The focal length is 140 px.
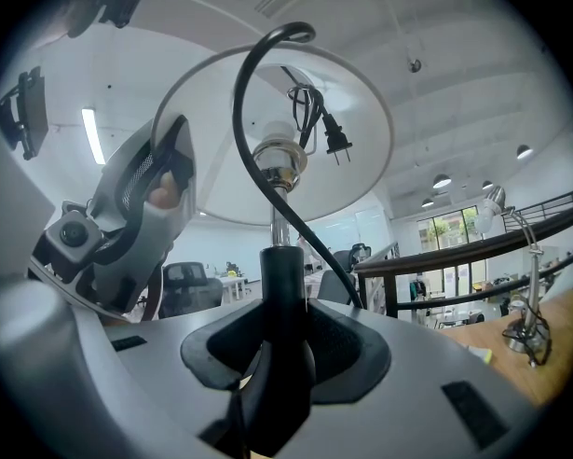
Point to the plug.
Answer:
(333, 134)

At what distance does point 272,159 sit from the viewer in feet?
0.360

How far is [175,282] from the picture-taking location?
82.1 cm

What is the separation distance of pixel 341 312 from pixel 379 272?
722mm

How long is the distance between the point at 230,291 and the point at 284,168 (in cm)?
453.7

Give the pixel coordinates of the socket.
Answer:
(279, 159)

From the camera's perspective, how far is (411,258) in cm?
53.4

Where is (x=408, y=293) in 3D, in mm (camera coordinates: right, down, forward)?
(2266, 1181, 2011)

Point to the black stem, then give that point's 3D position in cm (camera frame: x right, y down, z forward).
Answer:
(284,281), at (-0.1, 3.6, 9.6)

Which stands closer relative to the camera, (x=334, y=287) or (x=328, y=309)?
(x=328, y=309)

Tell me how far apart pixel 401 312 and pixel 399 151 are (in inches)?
161.97

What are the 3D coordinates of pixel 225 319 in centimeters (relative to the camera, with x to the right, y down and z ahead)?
(-3.3, 4.9, 6.6)

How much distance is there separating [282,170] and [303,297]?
10.0 centimetres

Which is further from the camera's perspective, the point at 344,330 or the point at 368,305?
the point at 368,305

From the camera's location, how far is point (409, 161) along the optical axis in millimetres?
3087

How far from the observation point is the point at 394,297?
0.579m

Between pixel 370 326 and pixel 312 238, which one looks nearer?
pixel 370 326

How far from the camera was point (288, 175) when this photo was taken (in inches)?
4.30

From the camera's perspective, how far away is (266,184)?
9.1cm

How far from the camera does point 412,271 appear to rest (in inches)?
20.55
